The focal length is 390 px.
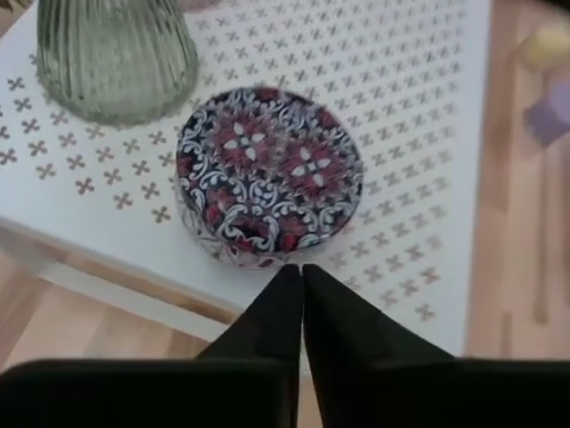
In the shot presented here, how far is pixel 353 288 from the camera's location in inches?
5.96

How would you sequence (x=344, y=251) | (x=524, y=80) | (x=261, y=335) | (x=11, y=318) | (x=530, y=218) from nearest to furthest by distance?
(x=261, y=335)
(x=344, y=251)
(x=11, y=318)
(x=530, y=218)
(x=524, y=80)

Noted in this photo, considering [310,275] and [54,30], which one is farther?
[54,30]

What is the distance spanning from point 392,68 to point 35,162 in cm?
17.9

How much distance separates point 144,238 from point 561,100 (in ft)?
1.510

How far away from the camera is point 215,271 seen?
142mm

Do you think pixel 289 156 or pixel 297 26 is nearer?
pixel 289 156

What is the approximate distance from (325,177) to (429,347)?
0.073 meters

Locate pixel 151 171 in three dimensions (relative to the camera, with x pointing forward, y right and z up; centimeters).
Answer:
(15.3, -5.4, 1.7)

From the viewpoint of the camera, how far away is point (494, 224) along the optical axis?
0.386m

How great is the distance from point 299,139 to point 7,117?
0.388ft

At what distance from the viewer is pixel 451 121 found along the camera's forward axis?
0.665 feet

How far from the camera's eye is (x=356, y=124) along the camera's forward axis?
0.618 feet

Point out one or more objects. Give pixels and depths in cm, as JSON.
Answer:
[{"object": "red-and-navy patterned puck holder", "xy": [267, 176], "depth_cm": 12.3}]

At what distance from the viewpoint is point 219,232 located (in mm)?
112

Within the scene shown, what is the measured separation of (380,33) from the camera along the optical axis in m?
0.222

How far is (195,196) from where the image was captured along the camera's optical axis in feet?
0.381

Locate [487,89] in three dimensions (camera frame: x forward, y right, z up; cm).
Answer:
(46.7, 24.0, 14.8)
